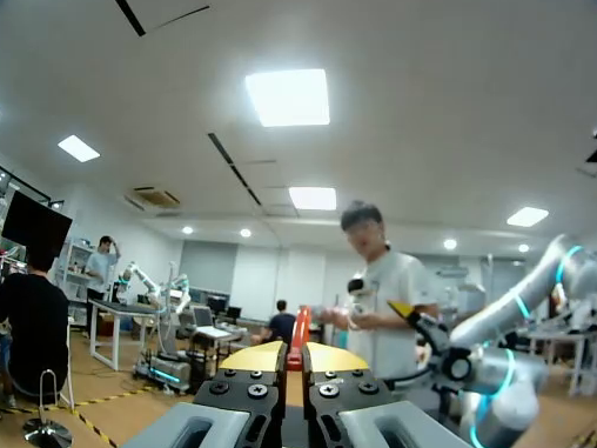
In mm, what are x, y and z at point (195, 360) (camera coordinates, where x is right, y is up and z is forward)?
(-1096, -1434, 2193)

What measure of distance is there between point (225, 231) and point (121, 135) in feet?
9.62

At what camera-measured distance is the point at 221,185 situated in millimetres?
3354

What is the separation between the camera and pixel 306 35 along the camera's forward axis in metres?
1.26

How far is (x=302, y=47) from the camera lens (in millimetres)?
1354

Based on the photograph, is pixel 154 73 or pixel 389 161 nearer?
pixel 154 73

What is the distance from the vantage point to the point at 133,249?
4584 millimetres

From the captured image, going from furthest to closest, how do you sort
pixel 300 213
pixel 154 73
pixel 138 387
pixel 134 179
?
pixel 300 213
pixel 134 179
pixel 138 387
pixel 154 73

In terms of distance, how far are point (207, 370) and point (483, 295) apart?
3266 millimetres

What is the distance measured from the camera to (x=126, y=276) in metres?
2.25

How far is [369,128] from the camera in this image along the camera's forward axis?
2.07 m

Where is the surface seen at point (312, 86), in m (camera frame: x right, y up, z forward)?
(0.099, 1.014, 1.633)

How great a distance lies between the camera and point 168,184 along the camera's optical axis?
3358 mm

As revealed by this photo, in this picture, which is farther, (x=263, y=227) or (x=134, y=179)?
(x=263, y=227)

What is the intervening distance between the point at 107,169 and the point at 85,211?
1383 mm

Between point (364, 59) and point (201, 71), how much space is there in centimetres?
118.5

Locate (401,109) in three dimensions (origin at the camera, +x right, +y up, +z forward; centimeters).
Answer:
(84.7, 95.4, 178.8)

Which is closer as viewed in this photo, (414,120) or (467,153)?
(414,120)

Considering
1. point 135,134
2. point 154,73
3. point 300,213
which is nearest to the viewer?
point 154,73

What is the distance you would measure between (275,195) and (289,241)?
180.0 cm

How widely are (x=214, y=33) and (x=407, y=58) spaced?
4.233 ft

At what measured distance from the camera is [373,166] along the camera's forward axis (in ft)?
8.63

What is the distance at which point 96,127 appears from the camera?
200.2 centimetres
